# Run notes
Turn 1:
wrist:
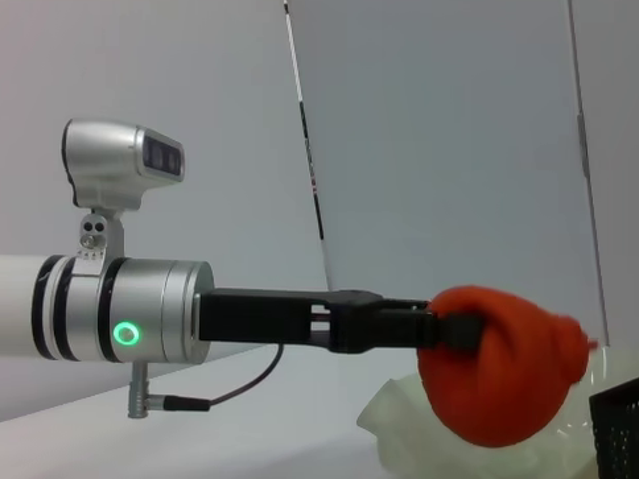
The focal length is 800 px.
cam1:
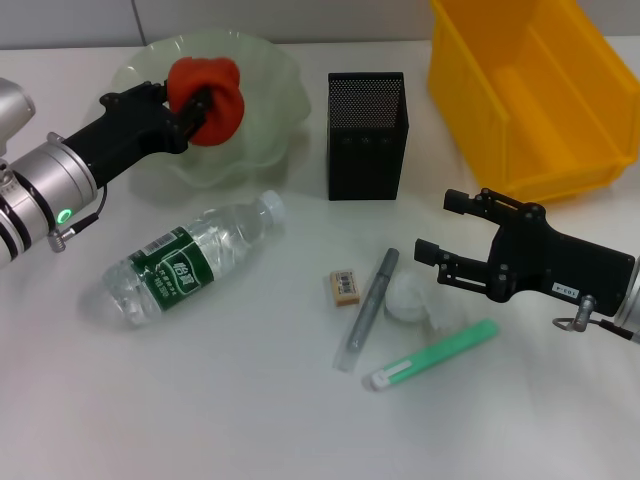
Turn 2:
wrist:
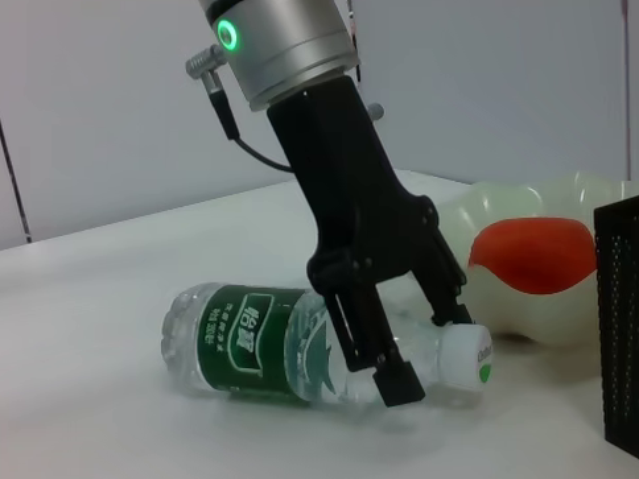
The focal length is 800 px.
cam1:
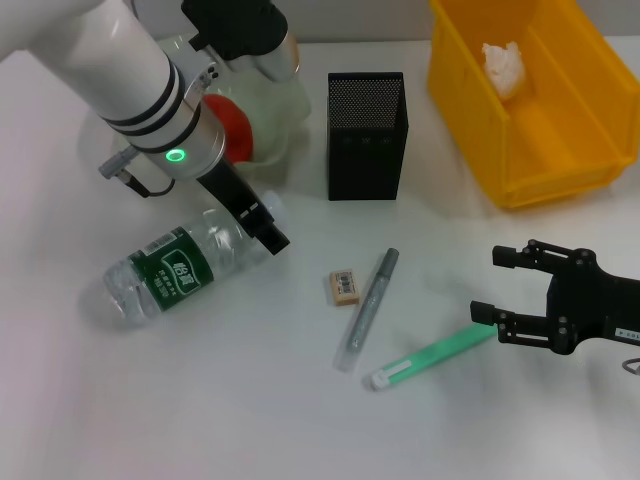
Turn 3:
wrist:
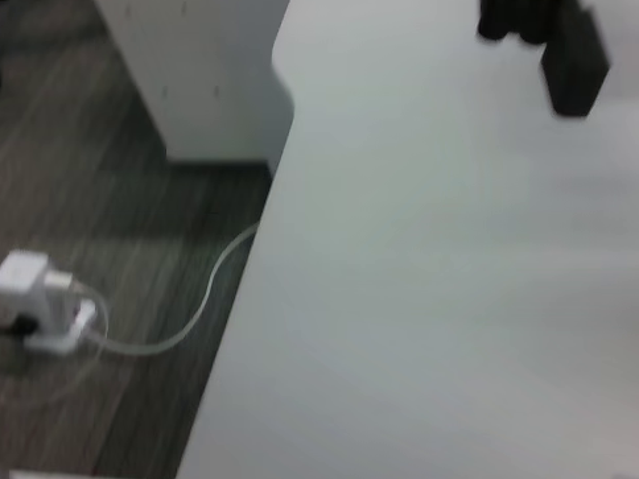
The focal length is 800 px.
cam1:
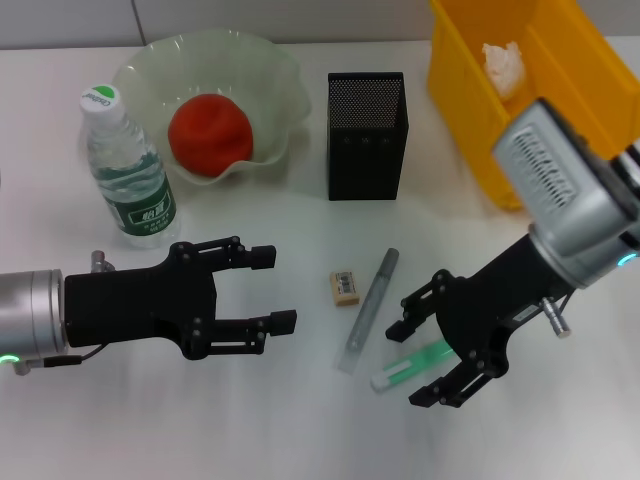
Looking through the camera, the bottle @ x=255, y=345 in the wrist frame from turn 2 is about 411 mm away.
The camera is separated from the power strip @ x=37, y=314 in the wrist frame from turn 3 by 1216 mm.
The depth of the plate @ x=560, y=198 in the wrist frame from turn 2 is 574 mm.
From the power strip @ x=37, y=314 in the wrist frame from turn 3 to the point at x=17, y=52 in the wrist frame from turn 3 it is 970 mm.
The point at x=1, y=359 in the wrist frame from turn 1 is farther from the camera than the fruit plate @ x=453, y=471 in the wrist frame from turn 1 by 431 mm.
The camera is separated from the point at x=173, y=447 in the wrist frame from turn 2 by 407 mm.
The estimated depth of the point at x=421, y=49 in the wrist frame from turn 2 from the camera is 838 mm.
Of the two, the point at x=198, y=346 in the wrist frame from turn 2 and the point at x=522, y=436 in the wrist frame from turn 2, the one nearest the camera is the point at x=522, y=436 in the wrist frame from turn 2.
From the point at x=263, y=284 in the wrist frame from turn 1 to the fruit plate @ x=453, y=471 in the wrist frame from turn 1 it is 555 mm.
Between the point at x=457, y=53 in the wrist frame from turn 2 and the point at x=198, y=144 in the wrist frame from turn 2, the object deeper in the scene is the point at x=198, y=144 in the wrist frame from turn 2.
